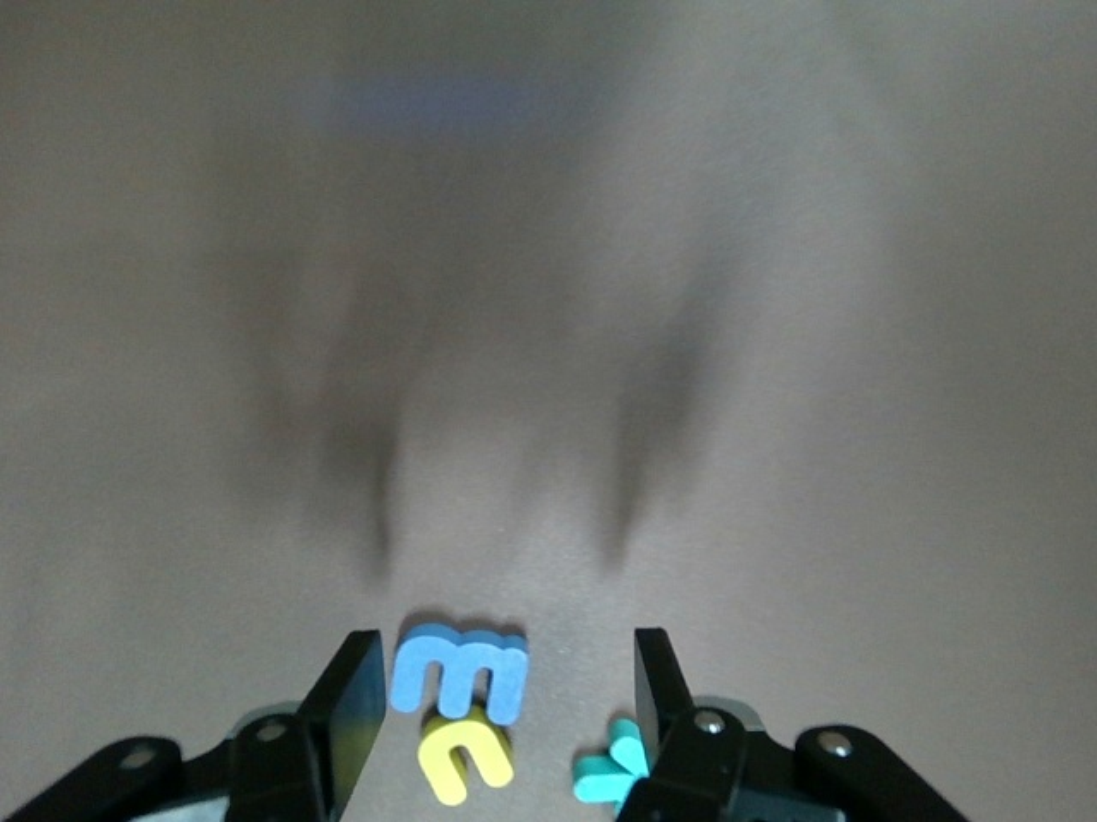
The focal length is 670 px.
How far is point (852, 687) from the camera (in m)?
0.201
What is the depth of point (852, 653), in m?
0.199
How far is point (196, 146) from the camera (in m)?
0.164
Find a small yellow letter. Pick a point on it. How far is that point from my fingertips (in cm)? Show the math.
Where the fingertips would meet: pixel (508, 655), depth ≈ 16.4 cm
Small yellow letter: pixel (443, 766), depth ≈ 18.7 cm
Ahead = object depth − fingertip depth = 18.7 − 16.4 = 2.3 cm
Right of the fingertips ≈ -2.0 cm
Down from the fingertips ≈ 4.1 cm
Distance = √(ahead² + right² + down²) = √(2.3² + (-2.0)² + 4.1²) = 5.1 cm
